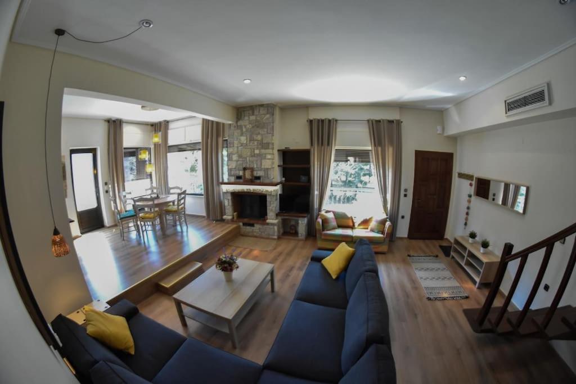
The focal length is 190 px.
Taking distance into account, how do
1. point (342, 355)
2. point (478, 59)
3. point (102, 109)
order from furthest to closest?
point (102, 109)
point (478, 59)
point (342, 355)

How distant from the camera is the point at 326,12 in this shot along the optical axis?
4.69ft

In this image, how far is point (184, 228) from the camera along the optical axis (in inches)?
178

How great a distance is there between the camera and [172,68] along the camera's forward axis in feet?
7.63

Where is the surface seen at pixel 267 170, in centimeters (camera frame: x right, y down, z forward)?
(-46, -48, 429)

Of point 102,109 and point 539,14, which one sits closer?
point 539,14

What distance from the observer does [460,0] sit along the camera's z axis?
1.30 metres

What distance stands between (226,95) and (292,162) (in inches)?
77.5

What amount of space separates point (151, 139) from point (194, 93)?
3.42 m

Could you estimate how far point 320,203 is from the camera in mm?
4418

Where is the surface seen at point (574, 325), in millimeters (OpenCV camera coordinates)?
(2166, 1007, 1439)

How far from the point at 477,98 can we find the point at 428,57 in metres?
1.77

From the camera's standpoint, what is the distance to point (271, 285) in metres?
2.67

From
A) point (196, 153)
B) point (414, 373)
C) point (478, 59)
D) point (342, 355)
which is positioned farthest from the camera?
point (196, 153)

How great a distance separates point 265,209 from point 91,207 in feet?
13.4

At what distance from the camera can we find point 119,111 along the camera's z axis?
3.93 meters

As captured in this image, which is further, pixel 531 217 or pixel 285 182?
pixel 285 182

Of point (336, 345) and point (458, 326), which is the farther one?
point (458, 326)

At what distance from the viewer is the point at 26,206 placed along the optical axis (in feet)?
4.88

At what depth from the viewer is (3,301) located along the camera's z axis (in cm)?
54

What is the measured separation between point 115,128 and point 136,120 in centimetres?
58

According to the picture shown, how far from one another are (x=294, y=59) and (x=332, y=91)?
50.4 inches

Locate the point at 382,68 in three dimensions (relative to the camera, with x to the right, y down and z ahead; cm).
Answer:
(115, -150, 230)
